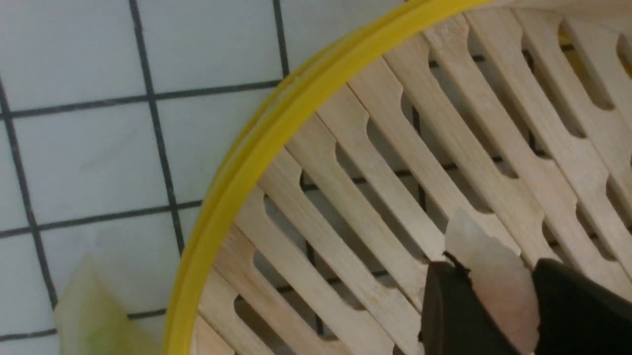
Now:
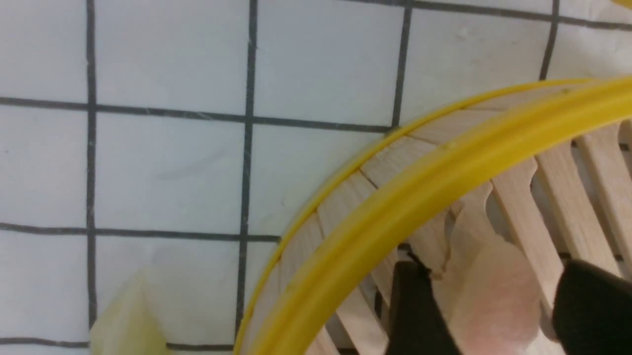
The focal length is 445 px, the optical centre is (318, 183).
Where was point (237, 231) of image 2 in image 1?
[166, 203]
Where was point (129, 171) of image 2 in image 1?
[54, 167]
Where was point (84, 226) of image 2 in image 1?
[26, 224]
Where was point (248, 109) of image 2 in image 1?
[148, 88]
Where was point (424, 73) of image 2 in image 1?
[301, 25]
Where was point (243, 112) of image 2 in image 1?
[144, 92]
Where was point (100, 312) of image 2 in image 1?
[59, 297]
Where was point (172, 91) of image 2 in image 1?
[75, 86]
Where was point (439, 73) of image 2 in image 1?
[315, 22]
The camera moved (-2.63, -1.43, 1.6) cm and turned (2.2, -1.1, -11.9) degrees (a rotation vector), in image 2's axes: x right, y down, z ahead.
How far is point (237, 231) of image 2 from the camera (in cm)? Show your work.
Match in image 1: (166, 203)
Lens distortion: small
Without the rotation = (166, 203) rotated by (-2.2, 1.1, 11.9) degrees = (173, 189)
Shift in x = 173 - 237 = -64 px
Pixels from centre = 173 - 318 = -145 px
Depth = (focal length × move right - pixels from centre × move ahead) / shift = (445 × (-2.63) - (-145) × 1.6) / (-64) = (-1170.35 - (-232)) / (-64) = -938.35 / (-64) = 14.7 cm
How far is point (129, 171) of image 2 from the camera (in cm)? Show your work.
Match in image 1: (54, 167)
Lens distortion: small
Without the rotation = (54, 167) rotated by (-2.2, 1.1, 11.9) degrees = (73, 132)
Shift in x = 73 - 129 = -56 px
Pixels from centre = 73 - 318 = -245 px
Depth = (focal length × move right - pixels from centre × move ahead) / shift = (445 × (-2.63) - (-245) × 1.6) / (-56) = (-1170.35 - (-392)) / (-56) = -778.35 / (-56) = 13.9 cm
